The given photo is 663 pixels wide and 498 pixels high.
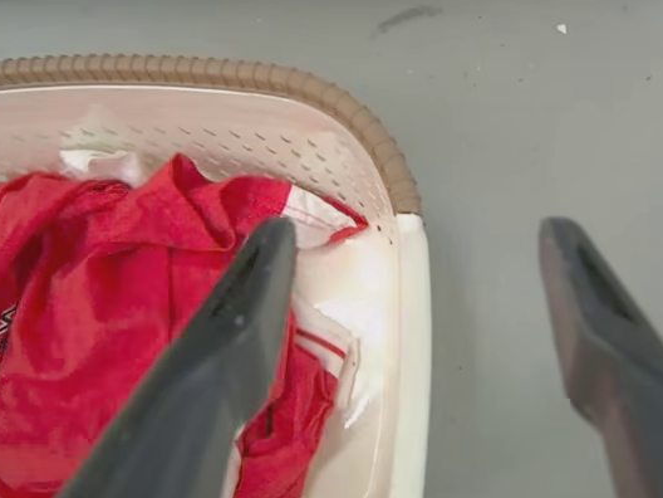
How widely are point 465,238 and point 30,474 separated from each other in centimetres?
25.7

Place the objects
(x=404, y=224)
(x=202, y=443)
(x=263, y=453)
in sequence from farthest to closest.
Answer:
(x=263, y=453) > (x=404, y=224) > (x=202, y=443)

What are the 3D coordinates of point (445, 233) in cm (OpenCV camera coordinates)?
(6.8, -1.0, 36.8)

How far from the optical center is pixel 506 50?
379 millimetres

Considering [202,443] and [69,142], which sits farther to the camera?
[69,142]

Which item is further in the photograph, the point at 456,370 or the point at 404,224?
the point at 456,370

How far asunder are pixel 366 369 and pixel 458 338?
5.6 cm

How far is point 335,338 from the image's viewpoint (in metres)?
0.359

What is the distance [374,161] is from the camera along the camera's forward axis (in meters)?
0.240

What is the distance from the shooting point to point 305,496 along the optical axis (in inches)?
13.69

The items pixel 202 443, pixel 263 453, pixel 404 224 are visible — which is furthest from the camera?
pixel 263 453

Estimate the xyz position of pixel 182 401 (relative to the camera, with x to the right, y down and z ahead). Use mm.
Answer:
(-19, 19, 83)

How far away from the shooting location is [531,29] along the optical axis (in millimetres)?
377

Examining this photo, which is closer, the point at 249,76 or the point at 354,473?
the point at 249,76

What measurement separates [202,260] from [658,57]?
294 mm

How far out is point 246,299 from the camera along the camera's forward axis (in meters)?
0.099

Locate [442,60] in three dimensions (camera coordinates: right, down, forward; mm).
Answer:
(72, -122, 390)

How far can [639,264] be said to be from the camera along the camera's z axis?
33.4 cm

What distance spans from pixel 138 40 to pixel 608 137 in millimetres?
335

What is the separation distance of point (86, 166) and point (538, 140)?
25.7 cm

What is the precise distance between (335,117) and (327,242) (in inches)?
5.16

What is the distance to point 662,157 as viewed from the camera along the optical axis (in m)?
0.340

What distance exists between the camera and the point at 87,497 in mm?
72
